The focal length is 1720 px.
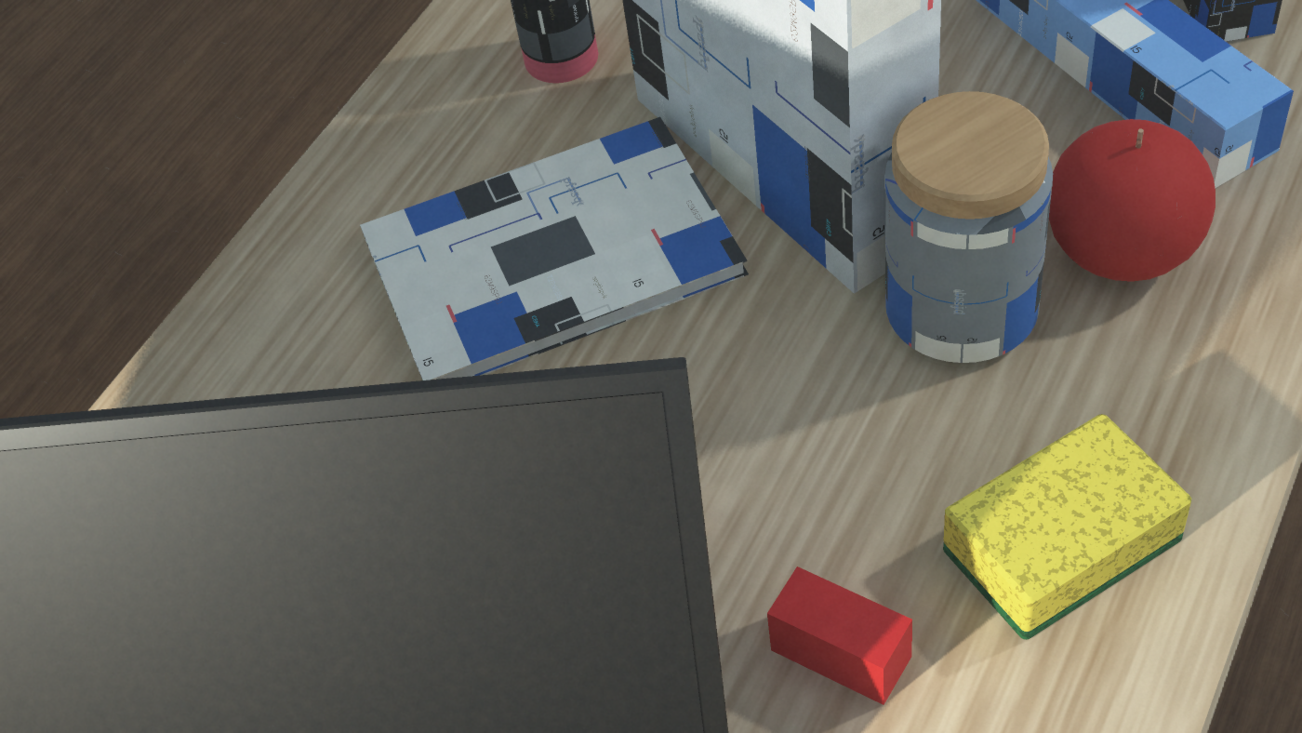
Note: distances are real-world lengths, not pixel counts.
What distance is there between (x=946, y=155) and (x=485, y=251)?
0.843 ft

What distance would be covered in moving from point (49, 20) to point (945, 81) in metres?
1.51

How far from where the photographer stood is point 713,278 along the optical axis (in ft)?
2.86

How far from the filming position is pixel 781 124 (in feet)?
2.71

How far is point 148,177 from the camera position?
6.329ft

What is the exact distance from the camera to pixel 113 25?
2.10 m

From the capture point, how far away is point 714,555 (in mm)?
775

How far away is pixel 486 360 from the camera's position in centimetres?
85.0

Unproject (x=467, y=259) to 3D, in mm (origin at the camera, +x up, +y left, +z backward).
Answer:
(55, 95, -889)

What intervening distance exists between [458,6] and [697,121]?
8.06 inches

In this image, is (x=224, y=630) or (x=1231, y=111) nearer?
(x=224, y=630)

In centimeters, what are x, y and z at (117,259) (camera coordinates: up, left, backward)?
(11.5, 57.4, -185.4)

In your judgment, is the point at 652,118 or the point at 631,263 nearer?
the point at 631,263

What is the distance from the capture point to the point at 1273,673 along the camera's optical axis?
1.41 meters

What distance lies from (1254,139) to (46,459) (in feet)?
1.96

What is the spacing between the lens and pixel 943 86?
0.95m

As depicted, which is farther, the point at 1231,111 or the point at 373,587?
the point at 1231,111
